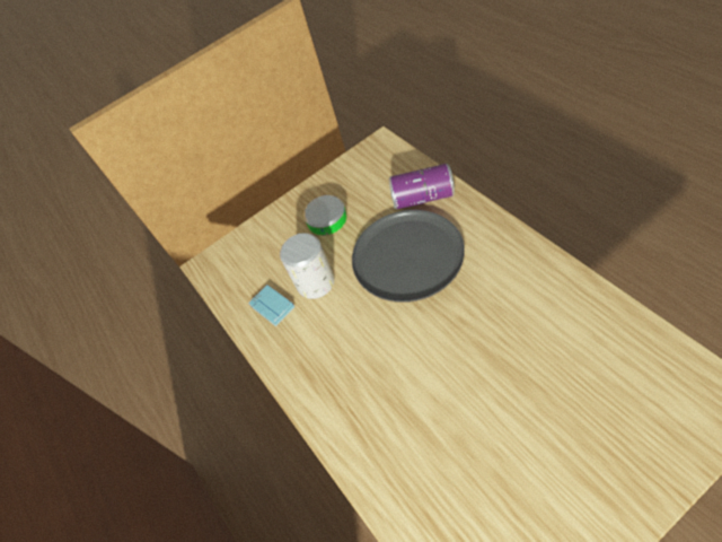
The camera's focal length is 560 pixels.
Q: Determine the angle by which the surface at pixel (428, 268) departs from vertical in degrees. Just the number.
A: 90
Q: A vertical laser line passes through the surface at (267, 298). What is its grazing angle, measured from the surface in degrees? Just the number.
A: 90
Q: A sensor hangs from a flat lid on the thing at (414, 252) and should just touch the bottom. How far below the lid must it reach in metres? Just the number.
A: 0.013
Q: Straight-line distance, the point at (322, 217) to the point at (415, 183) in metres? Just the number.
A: 0.197
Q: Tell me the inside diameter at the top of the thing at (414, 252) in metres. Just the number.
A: 0.209
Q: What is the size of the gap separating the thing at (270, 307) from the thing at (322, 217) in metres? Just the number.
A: 0.147
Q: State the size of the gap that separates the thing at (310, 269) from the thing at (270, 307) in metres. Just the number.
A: 0.025
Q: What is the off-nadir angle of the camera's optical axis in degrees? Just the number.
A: 38
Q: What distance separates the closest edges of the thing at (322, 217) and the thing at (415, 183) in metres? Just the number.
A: 0.098
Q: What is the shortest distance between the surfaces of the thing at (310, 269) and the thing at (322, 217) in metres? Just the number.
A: 0.075
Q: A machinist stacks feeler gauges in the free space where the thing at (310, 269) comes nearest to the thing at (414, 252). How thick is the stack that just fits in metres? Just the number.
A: 0.038
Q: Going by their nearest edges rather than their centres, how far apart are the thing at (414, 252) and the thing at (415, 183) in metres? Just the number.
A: 0.008
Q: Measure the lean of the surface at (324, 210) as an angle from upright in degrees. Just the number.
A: 90
